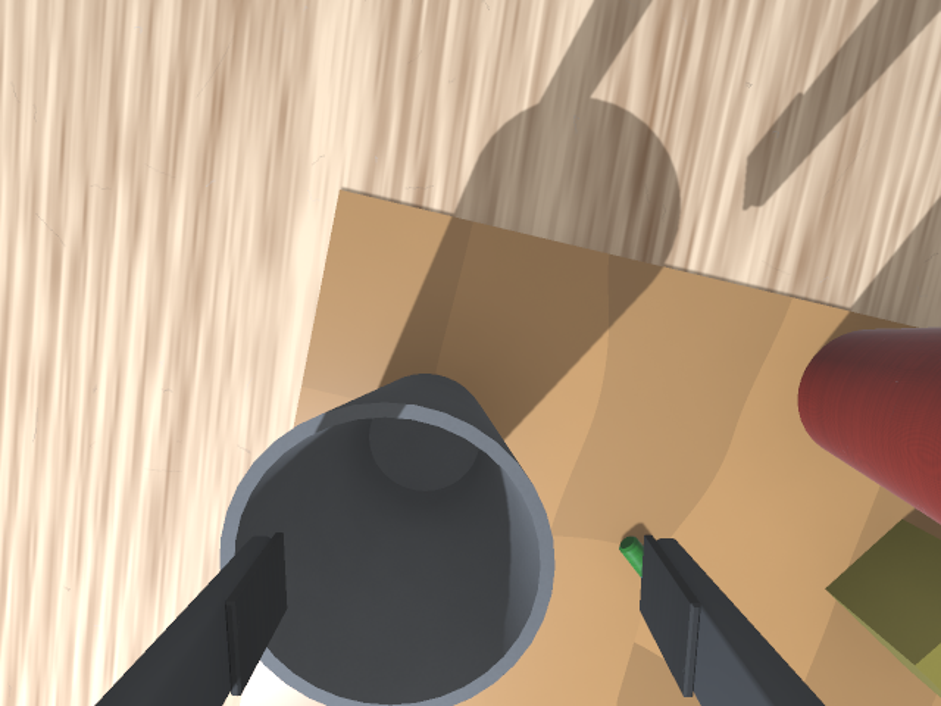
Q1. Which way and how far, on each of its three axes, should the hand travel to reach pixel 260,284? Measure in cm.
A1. Left by 7.6 cm, up by 5.2 cm, forward by 10.4 cm

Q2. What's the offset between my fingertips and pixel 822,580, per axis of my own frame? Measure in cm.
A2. Right by 14.3 cm, down by 6.6 cm, forward by 9.9 cm

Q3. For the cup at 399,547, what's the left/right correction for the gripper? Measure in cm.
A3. Left by 2.1 cm

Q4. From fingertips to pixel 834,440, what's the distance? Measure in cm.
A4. ~15.0 cm

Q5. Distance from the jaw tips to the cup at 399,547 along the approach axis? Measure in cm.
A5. ~6.0 cm

